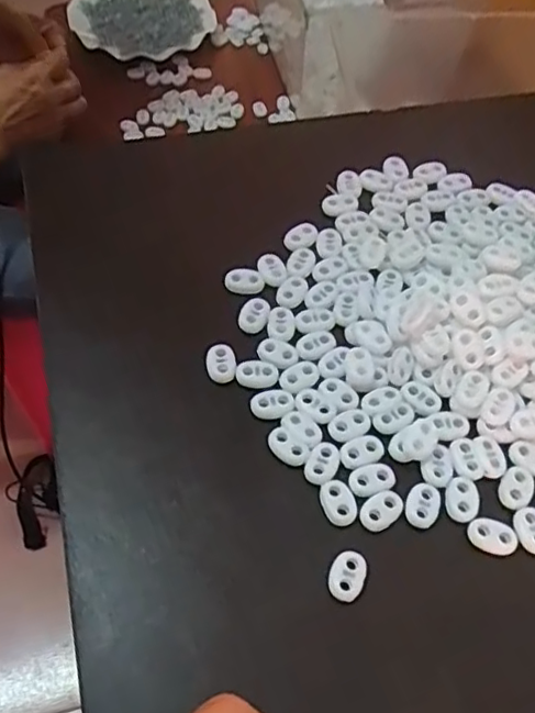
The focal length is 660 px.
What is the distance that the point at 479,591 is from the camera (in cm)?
29.3

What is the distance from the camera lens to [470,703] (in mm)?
268

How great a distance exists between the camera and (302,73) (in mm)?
817

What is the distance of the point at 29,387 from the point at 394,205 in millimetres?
776

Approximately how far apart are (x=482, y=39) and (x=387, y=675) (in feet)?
2.28

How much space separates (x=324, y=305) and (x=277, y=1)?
760 mm

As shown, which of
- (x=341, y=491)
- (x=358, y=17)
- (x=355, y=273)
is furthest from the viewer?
(x=358, y=17)

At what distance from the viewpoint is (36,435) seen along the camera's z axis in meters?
1.15

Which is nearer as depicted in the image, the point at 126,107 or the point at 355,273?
the point at 355,273

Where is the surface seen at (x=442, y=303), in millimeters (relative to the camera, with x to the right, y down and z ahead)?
(95, -28, 371)

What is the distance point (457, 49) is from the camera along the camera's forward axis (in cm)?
75.8

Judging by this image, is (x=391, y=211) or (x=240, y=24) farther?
(x=240, y=24)

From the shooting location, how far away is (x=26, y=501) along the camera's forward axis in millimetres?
1063

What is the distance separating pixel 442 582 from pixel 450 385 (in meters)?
0.11

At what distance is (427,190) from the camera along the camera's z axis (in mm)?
446

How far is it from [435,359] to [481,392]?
0.096ft

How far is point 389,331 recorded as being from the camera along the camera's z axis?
36.5 cm

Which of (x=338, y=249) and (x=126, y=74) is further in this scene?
(x=126, y=74)

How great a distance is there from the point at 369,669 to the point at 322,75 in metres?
0.74

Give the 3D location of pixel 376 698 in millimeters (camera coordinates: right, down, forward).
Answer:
(45, 142, 267)

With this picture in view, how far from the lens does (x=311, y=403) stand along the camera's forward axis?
1.123ft

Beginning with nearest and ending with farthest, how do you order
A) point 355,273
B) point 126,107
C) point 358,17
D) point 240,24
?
point 355,273, point 358,17, point 126,107, point 240,24

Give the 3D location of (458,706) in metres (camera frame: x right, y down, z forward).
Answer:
(0.079, 0.145, 0.267)
